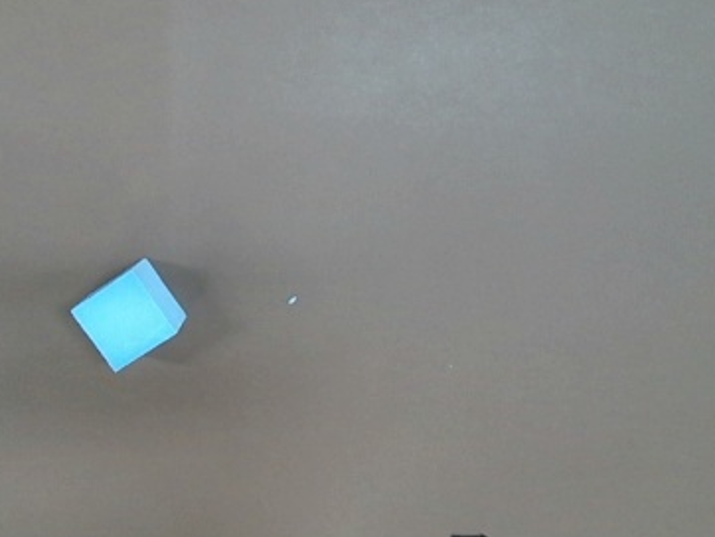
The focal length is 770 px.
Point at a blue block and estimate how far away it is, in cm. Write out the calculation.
Pixel: (133, 314)
Endpoints: (93, 342), (168, 290)
Apparent span = sqrt((168 - 93)^2 + (342 - 290)^2) = 91 px
Actual span: about 7.0 cm
Depth = focal length * actual span / apparent span = 770 * 7.0 / 91 = 59.2 cm
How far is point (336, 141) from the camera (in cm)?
62.0
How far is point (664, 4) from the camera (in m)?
0.60
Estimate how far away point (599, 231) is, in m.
0.63
